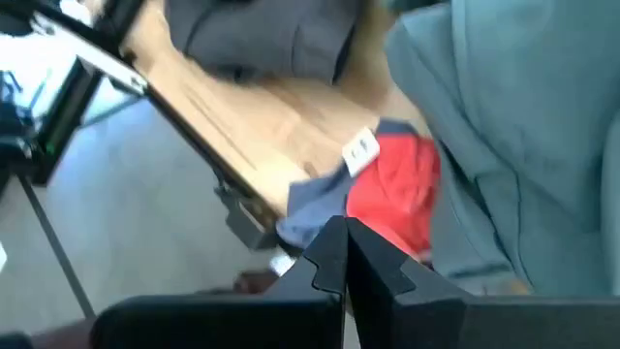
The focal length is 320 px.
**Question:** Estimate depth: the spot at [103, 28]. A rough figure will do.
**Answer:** 19 in

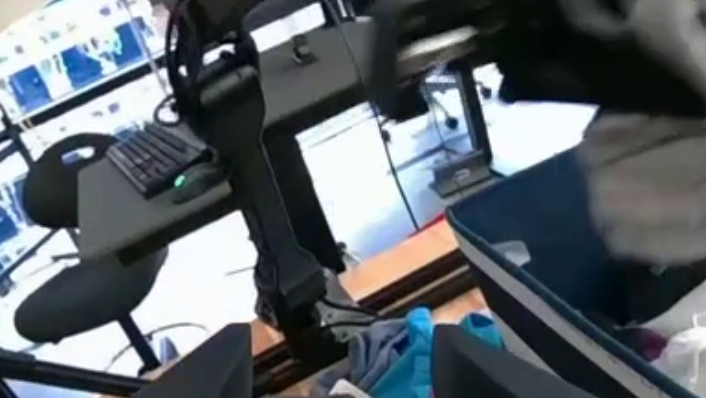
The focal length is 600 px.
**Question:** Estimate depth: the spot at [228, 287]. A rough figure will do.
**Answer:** 96 in

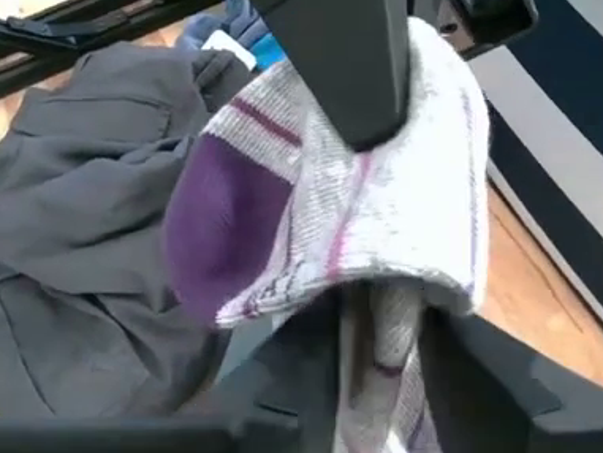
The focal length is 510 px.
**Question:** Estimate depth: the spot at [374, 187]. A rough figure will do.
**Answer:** 3 in

